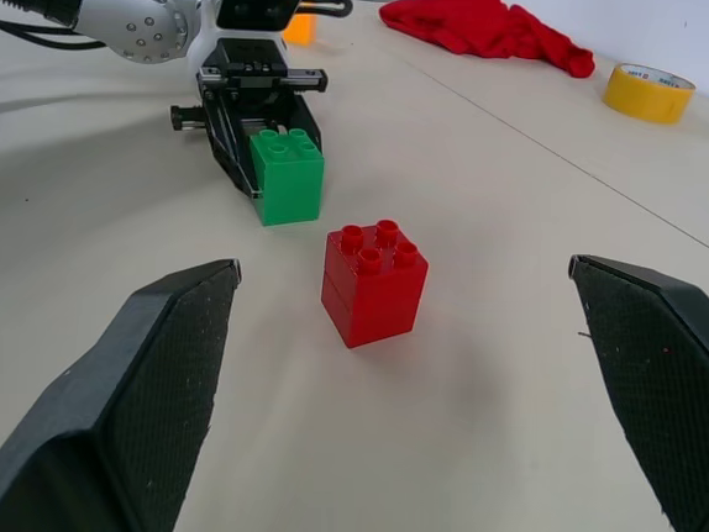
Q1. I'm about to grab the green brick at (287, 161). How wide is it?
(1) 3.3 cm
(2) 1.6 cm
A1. (1) 3.3 cm

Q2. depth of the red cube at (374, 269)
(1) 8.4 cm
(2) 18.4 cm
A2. (2) 18.4 cm

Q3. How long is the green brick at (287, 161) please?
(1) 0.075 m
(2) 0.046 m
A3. (2) 0.046 m

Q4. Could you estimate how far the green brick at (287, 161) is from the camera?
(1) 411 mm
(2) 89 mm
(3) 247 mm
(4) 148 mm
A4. (3) 247 mm

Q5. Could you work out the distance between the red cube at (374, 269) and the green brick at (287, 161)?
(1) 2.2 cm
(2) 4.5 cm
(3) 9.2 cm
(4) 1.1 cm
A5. (3) 9.2 cm

